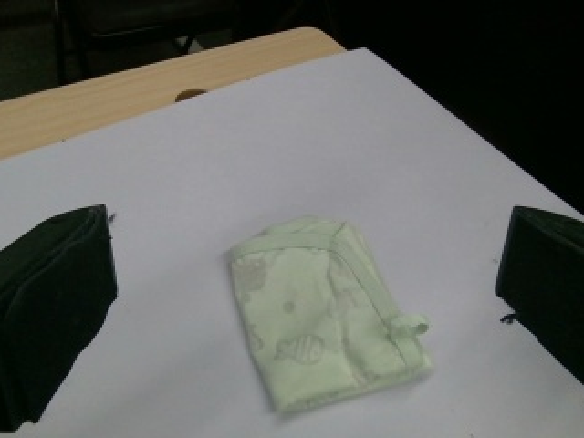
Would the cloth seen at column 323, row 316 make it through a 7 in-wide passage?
yes
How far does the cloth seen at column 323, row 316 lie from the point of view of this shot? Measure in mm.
approx. 273 mm
